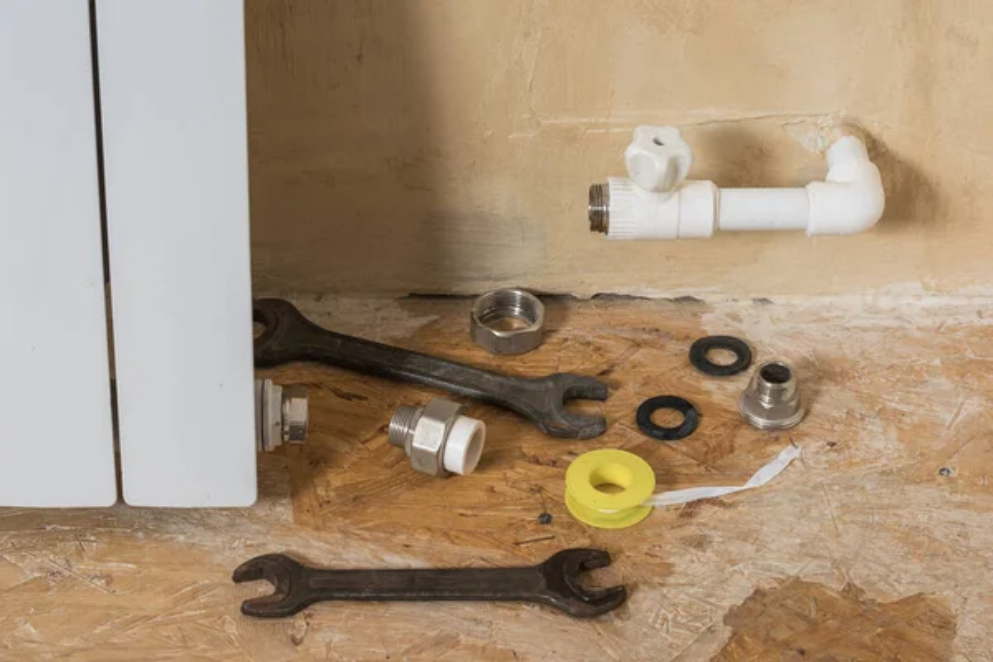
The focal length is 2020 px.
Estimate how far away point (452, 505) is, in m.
1.254
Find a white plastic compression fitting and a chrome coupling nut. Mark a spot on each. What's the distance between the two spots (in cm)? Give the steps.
White plastic compression fitting: at (732, 206), depth ≈ 132.1 cm
Chrome coupling nut: at (437, 437), depth ≈ 125.4 cm
Difference in the image plane ≈ 24.2 cm
Depth difference = 132.1 - 125.4 = 6.7 cm
Distance = √(difference in the image plane² + depth difference²) = √(24.2² + 6.7²) = 25.1 cm
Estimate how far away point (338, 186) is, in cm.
138.6
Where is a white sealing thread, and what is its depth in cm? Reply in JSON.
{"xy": [727, 490], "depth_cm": 126.7}
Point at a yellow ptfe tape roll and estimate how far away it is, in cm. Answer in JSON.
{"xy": [611, 498], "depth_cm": 123.9}
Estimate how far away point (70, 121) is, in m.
1.110
